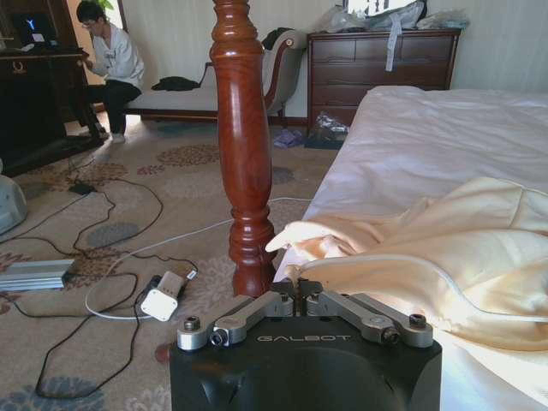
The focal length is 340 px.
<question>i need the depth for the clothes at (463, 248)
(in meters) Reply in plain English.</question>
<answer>The depth at the clothes at (463, 248) is 0.26 meters.</answer>
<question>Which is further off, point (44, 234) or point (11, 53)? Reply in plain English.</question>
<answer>Of point (44, 234) and point (11, 53), the one sitting further away is point (11, 53).</answer>
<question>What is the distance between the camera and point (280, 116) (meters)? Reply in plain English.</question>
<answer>The depth at point (280, 116) is 3.57 meters.</answer>
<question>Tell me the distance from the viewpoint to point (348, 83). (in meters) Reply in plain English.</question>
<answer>By my estimate, point (348, 83) is 2.88 meters from the camera.</answer>
